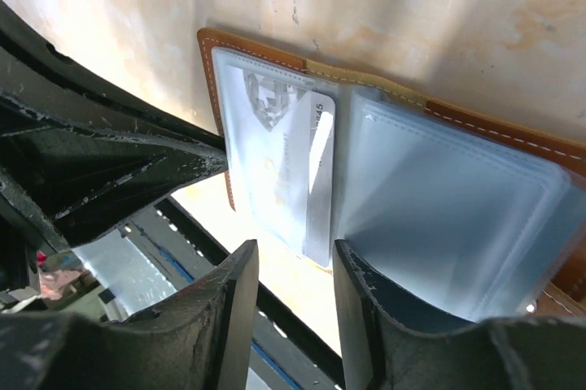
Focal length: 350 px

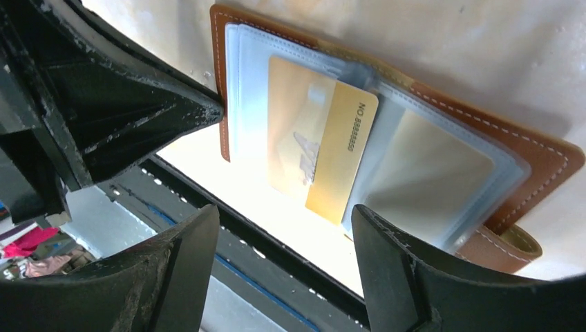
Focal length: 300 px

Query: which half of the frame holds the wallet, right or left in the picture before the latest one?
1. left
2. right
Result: 2. right
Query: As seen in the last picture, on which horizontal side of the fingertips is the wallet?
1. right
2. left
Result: 1. right
